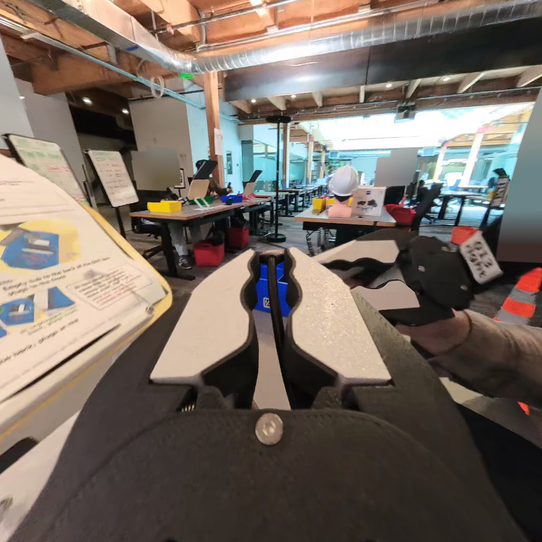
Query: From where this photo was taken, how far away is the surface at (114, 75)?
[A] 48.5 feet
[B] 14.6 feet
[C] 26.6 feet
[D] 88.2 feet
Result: [B]
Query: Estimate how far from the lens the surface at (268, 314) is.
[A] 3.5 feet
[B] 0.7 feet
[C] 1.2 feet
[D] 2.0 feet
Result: [D]
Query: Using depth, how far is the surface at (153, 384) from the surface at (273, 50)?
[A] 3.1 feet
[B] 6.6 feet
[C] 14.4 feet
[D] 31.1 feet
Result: [C]
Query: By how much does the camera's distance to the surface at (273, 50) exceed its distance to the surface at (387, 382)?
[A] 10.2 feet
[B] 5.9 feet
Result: [A]
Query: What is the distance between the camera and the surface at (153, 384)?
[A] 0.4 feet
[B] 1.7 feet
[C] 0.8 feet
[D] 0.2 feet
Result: [D]
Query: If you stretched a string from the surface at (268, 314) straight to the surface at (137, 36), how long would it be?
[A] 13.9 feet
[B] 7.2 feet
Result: [A]
